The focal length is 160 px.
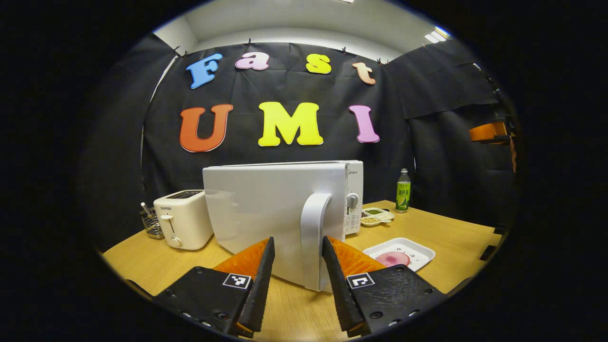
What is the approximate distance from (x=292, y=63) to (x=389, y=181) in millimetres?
1134

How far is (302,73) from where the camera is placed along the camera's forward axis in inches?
31.25

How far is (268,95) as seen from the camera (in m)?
0.750

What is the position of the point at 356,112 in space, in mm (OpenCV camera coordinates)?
(348, -449, 855)

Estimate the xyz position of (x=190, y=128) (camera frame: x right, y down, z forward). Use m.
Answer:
(-0.598, -0.280, 0.614)

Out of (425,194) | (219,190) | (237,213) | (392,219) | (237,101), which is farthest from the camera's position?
(425,194)

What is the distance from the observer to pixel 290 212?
0.160 meters

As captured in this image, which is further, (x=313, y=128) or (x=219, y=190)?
(x=313, y=128)

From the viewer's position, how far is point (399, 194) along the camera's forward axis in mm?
541

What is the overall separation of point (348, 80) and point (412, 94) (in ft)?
1.761

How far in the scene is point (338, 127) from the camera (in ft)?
2.735

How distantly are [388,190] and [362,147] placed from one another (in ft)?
1.252

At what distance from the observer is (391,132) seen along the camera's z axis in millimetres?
910

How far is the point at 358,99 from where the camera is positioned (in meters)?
0.867

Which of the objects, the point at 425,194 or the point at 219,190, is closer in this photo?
the point at 219,190

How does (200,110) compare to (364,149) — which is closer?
(200,110)

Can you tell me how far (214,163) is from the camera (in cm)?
66.5

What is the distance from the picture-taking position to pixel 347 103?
85.2cm

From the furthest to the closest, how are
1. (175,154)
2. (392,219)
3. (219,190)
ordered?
(175,154) > (392,219) > (219,190)

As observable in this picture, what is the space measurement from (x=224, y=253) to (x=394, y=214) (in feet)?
2.035

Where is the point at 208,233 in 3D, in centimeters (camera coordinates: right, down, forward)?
(-27.2, 19.5, 34.7)

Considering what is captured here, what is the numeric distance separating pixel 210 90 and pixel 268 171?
34.91 inches
